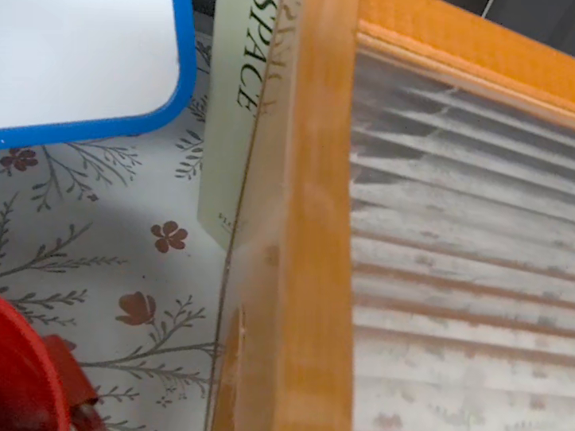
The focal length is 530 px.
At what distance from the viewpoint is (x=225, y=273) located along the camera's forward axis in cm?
27.4

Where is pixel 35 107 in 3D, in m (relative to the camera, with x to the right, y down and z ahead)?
(-0.070, -0.028, 0.194)

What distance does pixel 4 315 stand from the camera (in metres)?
0.133

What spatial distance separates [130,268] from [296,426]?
0.714ft

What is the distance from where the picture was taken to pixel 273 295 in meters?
0.081

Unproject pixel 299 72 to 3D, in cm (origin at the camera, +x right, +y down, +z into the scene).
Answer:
(0.3, -2.3, 10.1)

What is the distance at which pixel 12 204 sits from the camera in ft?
0.930

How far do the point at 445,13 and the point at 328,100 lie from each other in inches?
3.01

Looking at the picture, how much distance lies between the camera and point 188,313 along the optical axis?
267 mm

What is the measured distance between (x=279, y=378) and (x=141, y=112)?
15.1 cm

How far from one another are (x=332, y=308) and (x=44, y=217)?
232 mm

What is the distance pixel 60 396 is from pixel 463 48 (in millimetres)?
127

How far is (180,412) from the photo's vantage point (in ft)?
0.786

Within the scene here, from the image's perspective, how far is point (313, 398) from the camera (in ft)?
0.231

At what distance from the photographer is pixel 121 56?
0.648ft

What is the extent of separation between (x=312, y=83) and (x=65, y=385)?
0.287 feet

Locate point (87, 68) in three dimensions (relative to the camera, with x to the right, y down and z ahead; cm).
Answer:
(-5.6, -4.0, 19.5)

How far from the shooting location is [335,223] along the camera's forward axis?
0.086 meters
